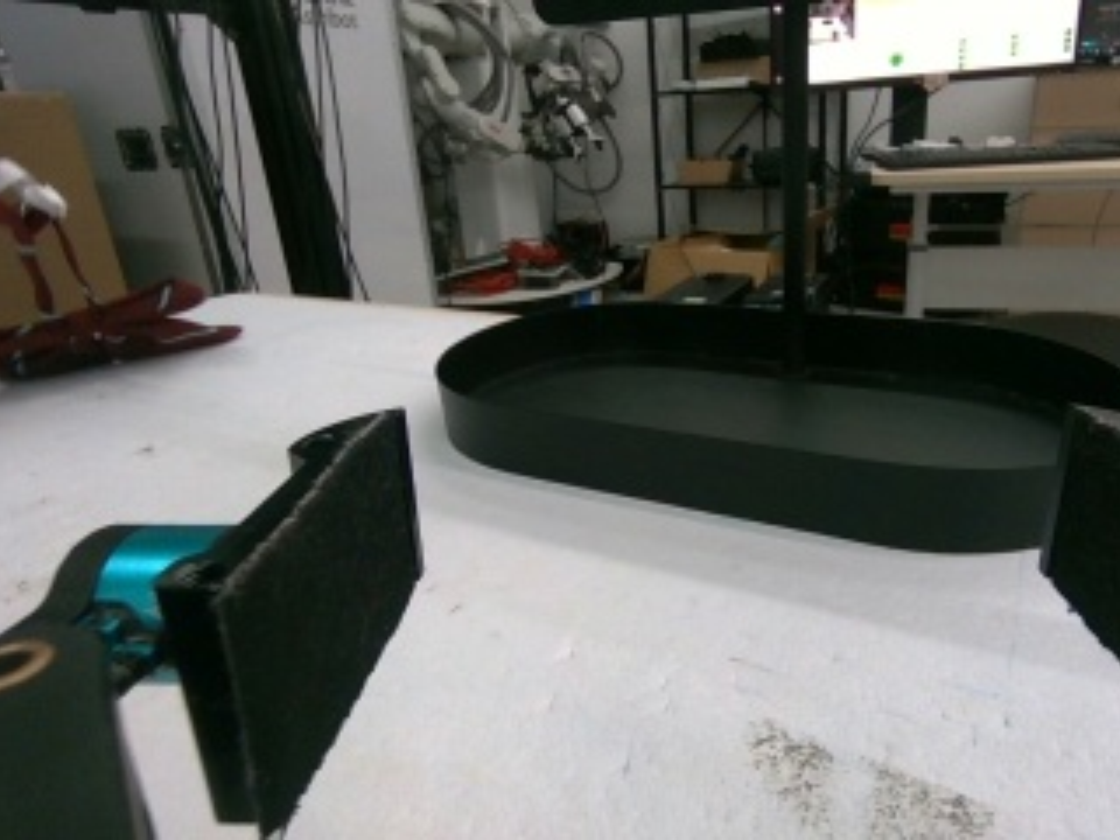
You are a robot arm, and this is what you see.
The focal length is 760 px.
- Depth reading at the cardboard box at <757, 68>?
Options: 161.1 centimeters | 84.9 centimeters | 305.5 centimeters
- 305.5 centimeters
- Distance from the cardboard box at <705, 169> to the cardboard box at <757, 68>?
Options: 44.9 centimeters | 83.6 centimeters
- 44.9 centimeters
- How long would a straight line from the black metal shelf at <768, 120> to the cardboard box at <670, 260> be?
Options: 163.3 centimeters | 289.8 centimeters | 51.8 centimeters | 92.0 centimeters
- 92.0 centimeters
